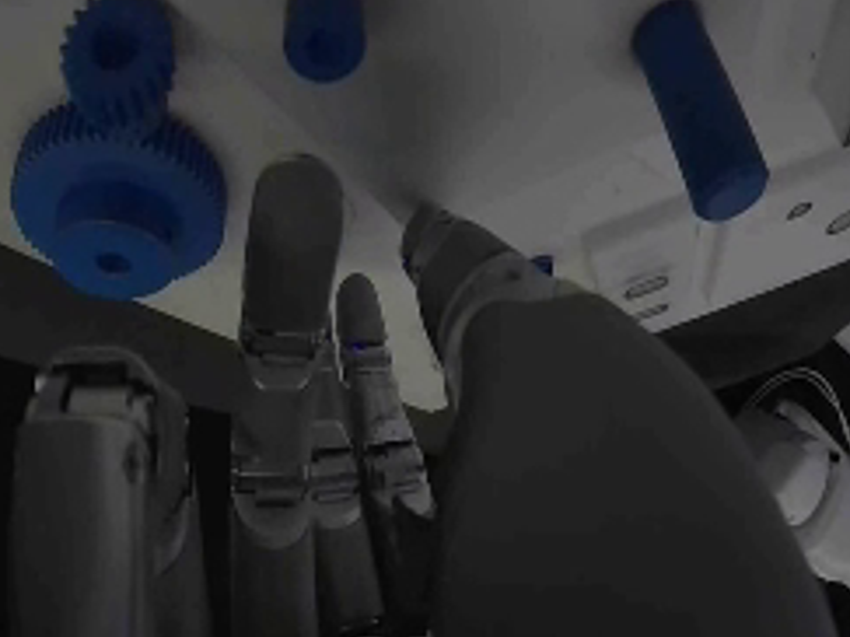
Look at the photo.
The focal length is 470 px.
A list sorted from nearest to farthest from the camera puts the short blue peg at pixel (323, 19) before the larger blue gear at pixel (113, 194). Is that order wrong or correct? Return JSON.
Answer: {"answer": "correct"}
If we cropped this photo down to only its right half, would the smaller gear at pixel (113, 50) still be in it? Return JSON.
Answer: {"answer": "no"}
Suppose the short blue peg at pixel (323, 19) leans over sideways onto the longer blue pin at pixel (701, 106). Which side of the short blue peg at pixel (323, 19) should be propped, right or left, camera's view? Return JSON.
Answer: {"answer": "right"}
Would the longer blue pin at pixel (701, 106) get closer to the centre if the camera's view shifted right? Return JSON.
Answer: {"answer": "yes"}
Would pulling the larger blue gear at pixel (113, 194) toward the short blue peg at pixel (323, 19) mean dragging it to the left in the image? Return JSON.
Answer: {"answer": "no"}
